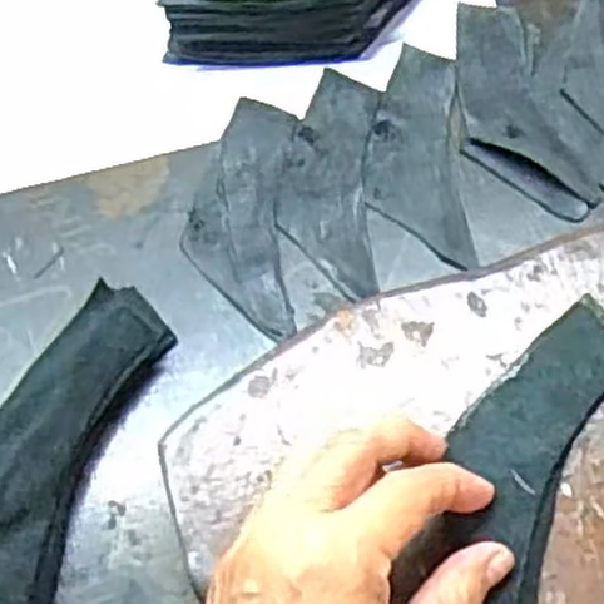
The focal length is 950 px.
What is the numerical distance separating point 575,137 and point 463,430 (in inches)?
6.92

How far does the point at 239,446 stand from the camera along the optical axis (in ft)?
1.24

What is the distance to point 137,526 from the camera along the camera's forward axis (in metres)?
0.38

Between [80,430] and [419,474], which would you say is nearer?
[419,474]

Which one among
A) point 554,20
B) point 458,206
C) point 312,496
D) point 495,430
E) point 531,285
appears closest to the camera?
point 312,496

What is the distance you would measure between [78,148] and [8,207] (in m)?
0.06

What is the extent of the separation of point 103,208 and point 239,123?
8.1 centimetres

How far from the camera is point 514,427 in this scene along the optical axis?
36.6 cm

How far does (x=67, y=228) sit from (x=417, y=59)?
7.86 inches

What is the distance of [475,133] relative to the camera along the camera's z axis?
0.47 m

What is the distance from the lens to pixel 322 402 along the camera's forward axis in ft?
1.26

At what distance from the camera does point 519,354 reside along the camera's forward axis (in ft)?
1.27

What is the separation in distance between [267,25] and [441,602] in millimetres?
303

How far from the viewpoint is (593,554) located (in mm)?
345

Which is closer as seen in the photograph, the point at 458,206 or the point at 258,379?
the point at 258,379

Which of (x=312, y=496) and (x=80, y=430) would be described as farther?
(x=80, y=430)

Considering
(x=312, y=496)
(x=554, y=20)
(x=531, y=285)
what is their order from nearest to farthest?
(x=312, y=496)
(x=531, y=285)
(x=554, y=20)

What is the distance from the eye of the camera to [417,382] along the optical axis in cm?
38.6

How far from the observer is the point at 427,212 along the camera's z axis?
0.45m

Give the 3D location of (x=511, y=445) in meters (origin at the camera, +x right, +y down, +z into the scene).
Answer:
(0.081, 0.055, 0.362)

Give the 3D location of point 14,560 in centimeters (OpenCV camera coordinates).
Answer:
(-10.7, 9.6, 36.1)

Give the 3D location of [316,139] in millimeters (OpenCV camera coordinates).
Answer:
(7, -81, 472)

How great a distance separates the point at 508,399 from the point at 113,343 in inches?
6.49
